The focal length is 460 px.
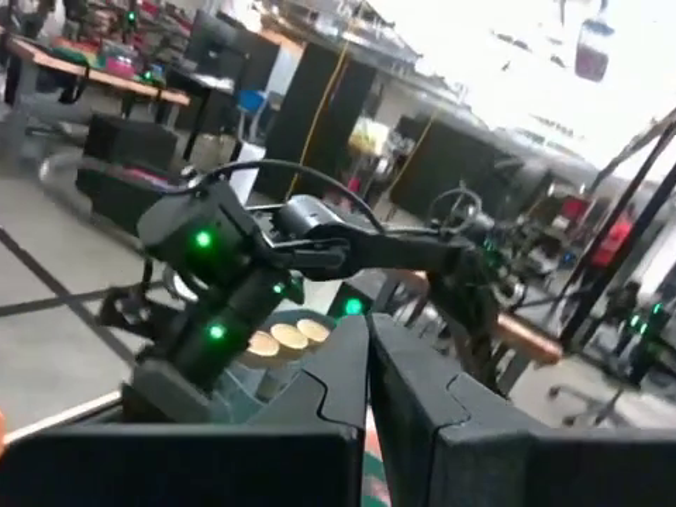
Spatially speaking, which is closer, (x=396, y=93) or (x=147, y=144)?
(x=147, y=144)

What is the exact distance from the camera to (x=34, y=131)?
3.177 meters

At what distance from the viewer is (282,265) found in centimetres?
36.0

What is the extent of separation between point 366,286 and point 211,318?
2.175 m

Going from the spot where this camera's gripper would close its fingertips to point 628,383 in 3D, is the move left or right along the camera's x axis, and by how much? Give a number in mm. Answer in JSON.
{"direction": "right", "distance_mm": 1034}

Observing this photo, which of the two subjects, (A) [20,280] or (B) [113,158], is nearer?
(A) [20,280]

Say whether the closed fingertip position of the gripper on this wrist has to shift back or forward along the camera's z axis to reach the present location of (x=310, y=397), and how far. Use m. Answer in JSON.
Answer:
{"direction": "back", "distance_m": 0.044}

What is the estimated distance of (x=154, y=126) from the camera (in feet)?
10.721

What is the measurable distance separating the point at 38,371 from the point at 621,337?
7.246 feet

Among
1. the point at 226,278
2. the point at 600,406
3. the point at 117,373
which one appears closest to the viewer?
the point at 226,278

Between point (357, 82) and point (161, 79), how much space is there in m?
1.826

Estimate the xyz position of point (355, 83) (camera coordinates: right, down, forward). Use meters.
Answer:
(0.170, -1.653, 4.458)

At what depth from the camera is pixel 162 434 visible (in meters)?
0.034

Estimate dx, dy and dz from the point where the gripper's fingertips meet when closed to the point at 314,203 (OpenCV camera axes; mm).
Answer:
(-28, -64, 294)

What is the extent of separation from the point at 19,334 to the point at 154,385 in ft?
6.257

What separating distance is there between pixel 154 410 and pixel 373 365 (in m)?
0.255

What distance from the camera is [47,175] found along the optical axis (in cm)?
326.7

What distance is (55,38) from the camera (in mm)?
3024

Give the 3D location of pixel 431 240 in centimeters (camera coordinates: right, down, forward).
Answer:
(9.5, -1.4, 46.8)

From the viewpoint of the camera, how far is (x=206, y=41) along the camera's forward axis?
13.440 feet

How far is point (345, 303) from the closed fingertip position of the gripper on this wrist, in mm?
2383

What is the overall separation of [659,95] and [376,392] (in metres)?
5.088

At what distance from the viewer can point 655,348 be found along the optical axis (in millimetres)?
1590

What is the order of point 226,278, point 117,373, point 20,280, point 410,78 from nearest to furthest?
point 226,278 → point 117,373 → point 20,280 → point 410,78

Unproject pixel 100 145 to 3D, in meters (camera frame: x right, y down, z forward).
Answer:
(-1.649, -0.748, 3.125)

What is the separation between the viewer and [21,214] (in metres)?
2.640
